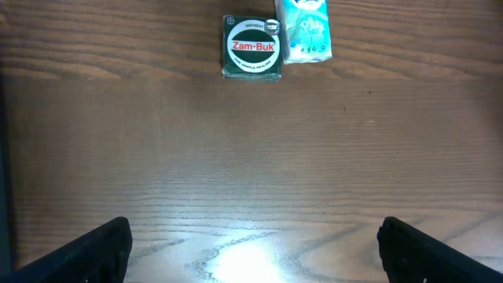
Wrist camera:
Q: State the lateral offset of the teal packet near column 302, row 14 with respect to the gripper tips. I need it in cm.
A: 5.2 cm to the right to line up with the teal packet near column 302, row 14.
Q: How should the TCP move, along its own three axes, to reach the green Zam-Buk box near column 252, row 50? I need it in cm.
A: The fingertips will meet the green Zam-Buk box near column 252, row 50 after a gripper-frame move of 0.1 cm to the left, 4.0 cm up and 21.4 cm forward.
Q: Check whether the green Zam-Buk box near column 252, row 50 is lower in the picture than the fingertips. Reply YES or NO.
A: NO.
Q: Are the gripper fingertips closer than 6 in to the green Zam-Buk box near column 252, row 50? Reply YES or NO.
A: NO
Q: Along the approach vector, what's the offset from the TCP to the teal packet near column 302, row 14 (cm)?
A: 22.8 cm forward.
